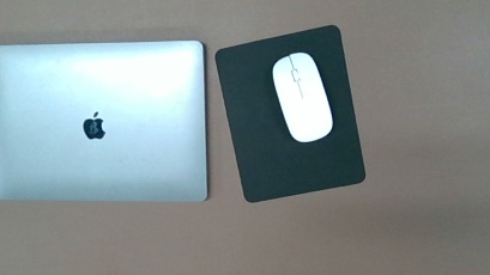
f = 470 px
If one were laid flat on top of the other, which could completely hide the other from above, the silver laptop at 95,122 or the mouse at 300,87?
The silver laptop

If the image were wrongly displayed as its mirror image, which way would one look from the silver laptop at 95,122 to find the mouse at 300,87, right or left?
Left

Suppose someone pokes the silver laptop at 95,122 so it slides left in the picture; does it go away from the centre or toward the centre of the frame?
Away from the centre

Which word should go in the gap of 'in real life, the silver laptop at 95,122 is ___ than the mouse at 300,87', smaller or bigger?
Bigger

